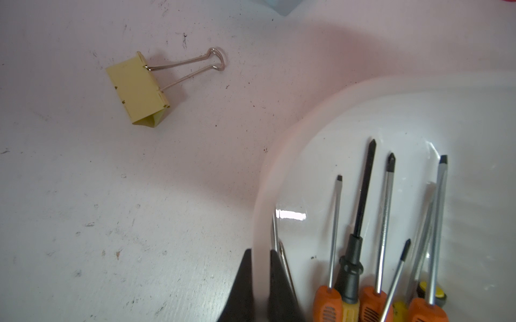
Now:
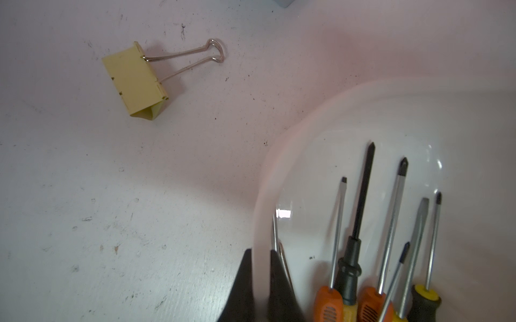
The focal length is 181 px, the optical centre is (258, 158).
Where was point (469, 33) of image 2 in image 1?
[470, 38]
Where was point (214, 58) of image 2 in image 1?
[214, 66]
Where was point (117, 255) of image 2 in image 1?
[118, 261]
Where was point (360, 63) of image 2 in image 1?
[360, 70]
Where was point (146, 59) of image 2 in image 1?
[148, 68]
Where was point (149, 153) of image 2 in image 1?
[150, 160]
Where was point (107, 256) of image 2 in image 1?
[109, 262]
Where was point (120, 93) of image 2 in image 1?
[123, 102]
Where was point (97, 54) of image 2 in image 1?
[101, 63]
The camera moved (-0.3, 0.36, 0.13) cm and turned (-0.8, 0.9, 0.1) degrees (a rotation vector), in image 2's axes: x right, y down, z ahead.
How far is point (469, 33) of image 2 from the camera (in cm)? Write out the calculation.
Same point in image 1: (470, 38)
Lens distortion: small, but non-square pixels can throw off triangulation
Depth by eye ≈ 20.8 cm
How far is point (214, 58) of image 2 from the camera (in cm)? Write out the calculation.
Same point in image 1: (214, 66)
Lens distortion: small, but non-square pixels can throw off triangulation
Depth by eye ≈ 17.6 cm
